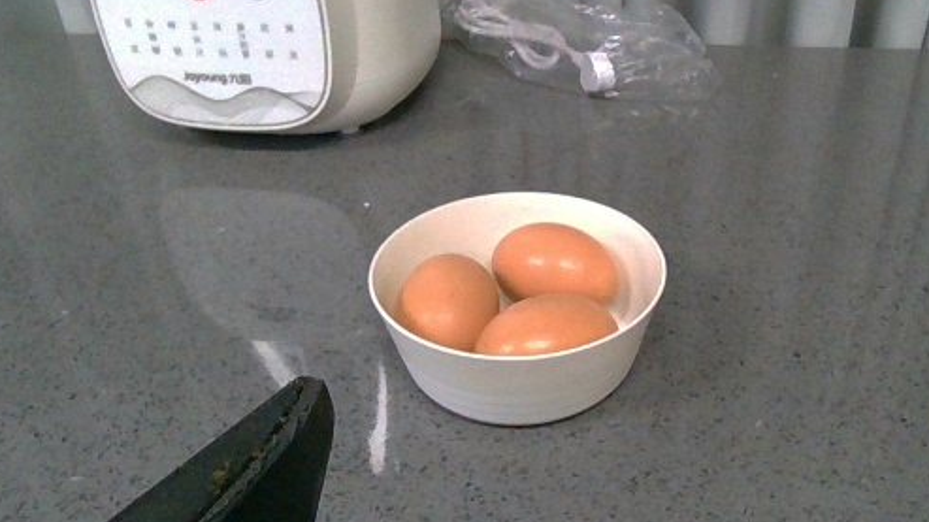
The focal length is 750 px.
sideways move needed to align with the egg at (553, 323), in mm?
Should be 12 millimetres to the left.
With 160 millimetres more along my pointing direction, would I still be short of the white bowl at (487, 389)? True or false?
False.
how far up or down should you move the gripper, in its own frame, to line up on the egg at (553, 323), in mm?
The TCP, moving up or down in the end effector's frame to center on the egg at (553, 323), needs to go 99 millimetres down.
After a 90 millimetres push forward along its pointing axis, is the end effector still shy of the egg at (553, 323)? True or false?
True.
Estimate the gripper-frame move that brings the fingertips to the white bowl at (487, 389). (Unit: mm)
Move 35 millimetres to the left, 115 millimetres down and 130 millimetres forward.
